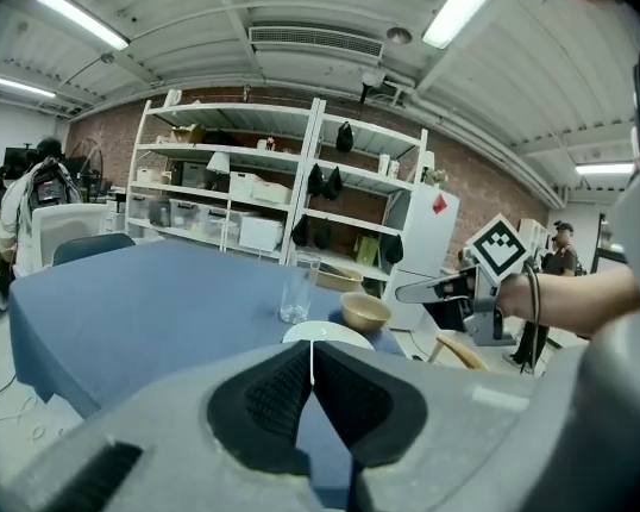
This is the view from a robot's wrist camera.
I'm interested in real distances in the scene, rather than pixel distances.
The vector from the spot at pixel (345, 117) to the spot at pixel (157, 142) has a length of seven feet.
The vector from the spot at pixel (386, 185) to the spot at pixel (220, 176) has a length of five feet.
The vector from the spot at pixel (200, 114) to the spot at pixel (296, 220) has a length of five feet.
